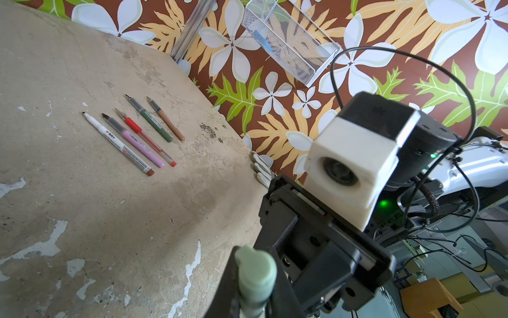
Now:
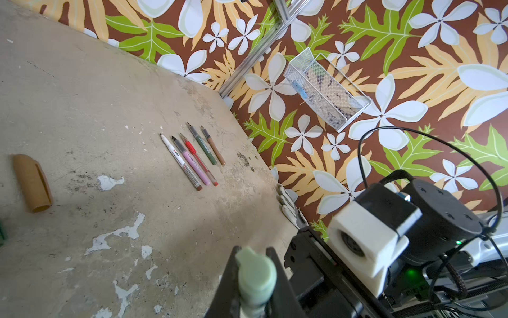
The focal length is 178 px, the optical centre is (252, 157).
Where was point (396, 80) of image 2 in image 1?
[364, 20]
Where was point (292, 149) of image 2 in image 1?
[262, 113]
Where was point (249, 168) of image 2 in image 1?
[217, 140]
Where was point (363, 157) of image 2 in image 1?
[333, 110]
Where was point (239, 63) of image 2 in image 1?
[189, 15]
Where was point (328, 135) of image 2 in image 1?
[298, 92]
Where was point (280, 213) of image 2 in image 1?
[255, 181]
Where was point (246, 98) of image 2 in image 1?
[205, 59]
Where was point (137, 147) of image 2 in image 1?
[46, 134]
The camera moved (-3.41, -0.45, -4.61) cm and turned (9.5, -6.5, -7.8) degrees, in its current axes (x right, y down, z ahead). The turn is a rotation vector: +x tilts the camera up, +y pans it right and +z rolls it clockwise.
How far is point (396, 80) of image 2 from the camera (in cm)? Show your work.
In image 1: (364, 20)
Lens distortion: small, but non-square pixels can throw off triangulation
Depth by eye ≈ 58.3 cm
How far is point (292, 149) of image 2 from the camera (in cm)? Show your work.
In image 1: (262, 113)
Lens distortion: small
Without the rotation = (262, 113) rotated by (-9.5, 6.5, 7.8) degrees = (286, 146)
Disparity in x = 286 - 292 = -6 px, too small to triangulate
Depth by eye ≈ 74.4 cm
